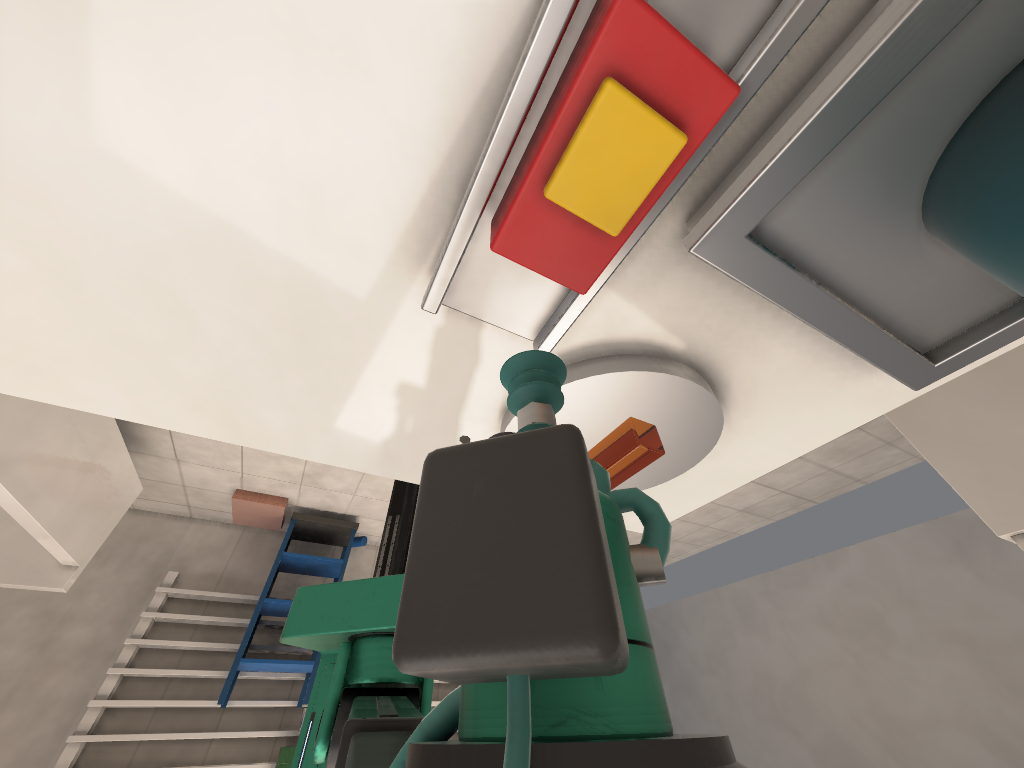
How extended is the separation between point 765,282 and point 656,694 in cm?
20.1

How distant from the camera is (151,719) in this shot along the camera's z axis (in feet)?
6.01

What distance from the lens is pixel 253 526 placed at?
238.1 cm

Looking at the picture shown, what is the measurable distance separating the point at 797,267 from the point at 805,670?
4415 mm

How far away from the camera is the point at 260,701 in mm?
1948

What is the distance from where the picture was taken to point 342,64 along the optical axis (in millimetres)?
147

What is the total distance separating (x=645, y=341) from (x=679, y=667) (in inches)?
203.81

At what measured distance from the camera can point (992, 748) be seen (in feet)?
7.13

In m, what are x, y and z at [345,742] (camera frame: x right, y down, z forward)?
(-0.178, 0.383, 0.387)

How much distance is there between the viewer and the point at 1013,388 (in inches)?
24.57

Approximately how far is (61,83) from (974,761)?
4.38m

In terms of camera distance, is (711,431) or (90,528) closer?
(711,431)

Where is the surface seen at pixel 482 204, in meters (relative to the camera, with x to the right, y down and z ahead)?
(-0.013, -0.081, 0.164)

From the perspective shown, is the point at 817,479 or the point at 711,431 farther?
the point at 817,479

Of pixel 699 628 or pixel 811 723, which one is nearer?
pixel 811 723

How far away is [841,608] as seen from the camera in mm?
2961

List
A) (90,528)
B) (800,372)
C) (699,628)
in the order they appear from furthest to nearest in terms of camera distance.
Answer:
(699,628) → (90,528) → (800,372)

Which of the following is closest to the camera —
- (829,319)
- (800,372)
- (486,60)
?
(486,60)

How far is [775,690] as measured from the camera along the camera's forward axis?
3175 millimetres

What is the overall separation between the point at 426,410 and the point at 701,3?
0.27 m

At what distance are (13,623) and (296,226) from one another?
3.16 m

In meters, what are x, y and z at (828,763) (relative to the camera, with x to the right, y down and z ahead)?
(2.405, 2.884, 2.754)

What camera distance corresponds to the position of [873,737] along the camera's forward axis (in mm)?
2597
